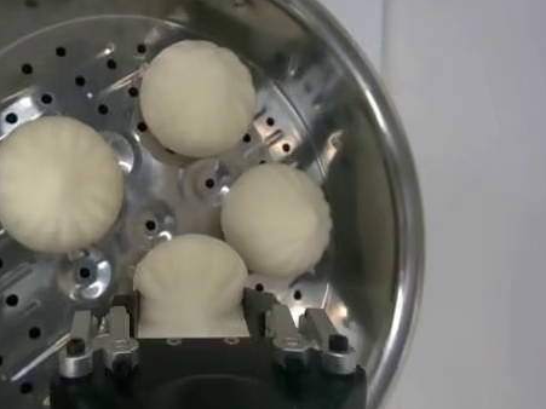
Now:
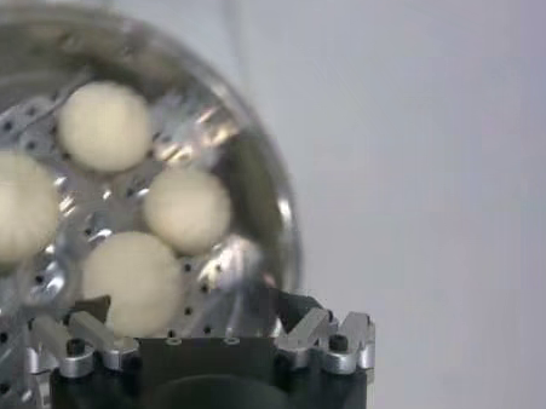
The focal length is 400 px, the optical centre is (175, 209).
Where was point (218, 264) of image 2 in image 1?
[298, 290]
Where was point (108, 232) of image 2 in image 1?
[174, 229]
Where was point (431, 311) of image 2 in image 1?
out of view
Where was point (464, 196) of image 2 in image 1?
out of view
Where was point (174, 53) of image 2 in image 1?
[304, 10]
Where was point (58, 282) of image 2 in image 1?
[106, 279]
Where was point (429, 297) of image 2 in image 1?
out of view
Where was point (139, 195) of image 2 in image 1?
[220, 192]
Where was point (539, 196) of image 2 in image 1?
out of view
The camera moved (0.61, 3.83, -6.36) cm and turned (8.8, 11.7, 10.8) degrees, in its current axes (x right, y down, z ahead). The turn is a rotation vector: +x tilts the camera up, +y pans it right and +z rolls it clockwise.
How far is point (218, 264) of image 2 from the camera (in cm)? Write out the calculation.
Match in image 1: (298, 290)
Lens distortion: small
With the camera's turn undone = (298, 290) rotated by (-8.8, -11.7, -10.8) degrees = (235, 334)
Disparity in y = 334 − 264 = 70 px
Pixels from centre = 334 − 209 = 125 px
Depth = (focal length × move down − pixels from centre × move ahead) ÷ disparity = (400 × 3.83 − 125 × (-6.36)) ÷ 70 = (1532 − (-795)) ÷ 70 = 2327 ÷ 70 = 33.2 cm
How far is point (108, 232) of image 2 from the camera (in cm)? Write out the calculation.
Match in image 1: (174, 229)
Lens distortion: small
With the camera's turn undone = (174, 229) rotated by (-8.8, -11.7, -10.8) degrees = (101, 300)
Disparity in y = 300 − 232 = 68 px
Pixels from centre = 300 − 209 = 91 px
Depth = (focal length × move down − pixels from centre × move ahead) ÷ disparity = (400 × 3.83 − 91 × (-6.36)) ÷ 68 = (1532 − (-578.76)) ÷ 68 = 2110.76 ÷ 68 = 31.0 cm
